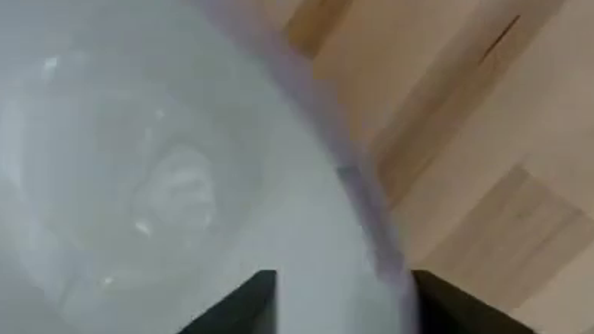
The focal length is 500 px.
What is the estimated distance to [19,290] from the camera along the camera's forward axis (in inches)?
7.36

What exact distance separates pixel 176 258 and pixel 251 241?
0.032 meters

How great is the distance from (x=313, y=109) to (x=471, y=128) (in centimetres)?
5.1

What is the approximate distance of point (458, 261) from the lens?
0.595 ft

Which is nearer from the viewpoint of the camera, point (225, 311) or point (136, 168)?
point (225, 311)

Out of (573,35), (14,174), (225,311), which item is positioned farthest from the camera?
(14,174)

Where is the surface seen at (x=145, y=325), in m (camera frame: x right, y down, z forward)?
(-0.060, 0.063, 0.190)

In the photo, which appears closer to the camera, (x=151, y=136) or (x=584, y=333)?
(x=151, y=136)

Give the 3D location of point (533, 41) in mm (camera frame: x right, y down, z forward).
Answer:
(69, -37, 149)

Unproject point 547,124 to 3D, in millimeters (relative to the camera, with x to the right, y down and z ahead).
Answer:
(79, -13, 158)

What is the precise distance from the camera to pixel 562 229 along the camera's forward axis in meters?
0.172

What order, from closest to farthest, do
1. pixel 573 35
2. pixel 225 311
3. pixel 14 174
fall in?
1. pixel 225 311
2. pixel 573 35
3. pixel 14 174

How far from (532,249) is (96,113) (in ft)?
0.514

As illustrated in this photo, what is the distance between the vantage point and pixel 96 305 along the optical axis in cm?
18.9

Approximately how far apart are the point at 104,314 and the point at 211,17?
0.121 meters

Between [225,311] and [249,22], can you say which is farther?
[249,22]

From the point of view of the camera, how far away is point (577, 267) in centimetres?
17.7

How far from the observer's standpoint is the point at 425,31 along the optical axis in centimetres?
15.1

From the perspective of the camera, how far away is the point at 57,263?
0.183 metres

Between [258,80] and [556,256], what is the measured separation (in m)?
0.123

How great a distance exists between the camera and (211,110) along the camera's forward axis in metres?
0.155

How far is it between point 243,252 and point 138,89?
0.206 feet

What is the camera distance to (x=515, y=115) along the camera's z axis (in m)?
0.158
